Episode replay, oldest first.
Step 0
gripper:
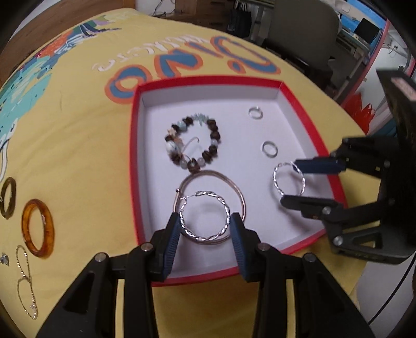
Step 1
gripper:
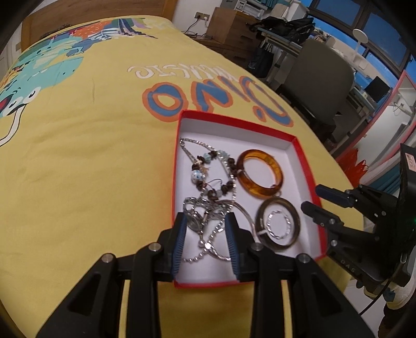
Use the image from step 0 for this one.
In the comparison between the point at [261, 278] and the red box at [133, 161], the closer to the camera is the point at [261, 278].
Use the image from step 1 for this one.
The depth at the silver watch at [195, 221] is 165 millimeters.
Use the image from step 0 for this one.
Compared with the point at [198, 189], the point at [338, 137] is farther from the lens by 56 millimeters.
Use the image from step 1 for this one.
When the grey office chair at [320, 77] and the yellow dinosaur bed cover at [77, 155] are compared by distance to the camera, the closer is the yellow dinosaur bed cover.
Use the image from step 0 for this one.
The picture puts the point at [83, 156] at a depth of 146 millimeters.
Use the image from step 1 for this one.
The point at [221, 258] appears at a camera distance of 153 millimeters.
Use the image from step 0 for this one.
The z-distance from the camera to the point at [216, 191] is 154 millimeters.
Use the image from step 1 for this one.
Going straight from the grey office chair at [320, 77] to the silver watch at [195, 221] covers 996 millimeters.
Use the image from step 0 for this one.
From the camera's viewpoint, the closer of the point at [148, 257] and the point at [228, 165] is the point at [148, 257].
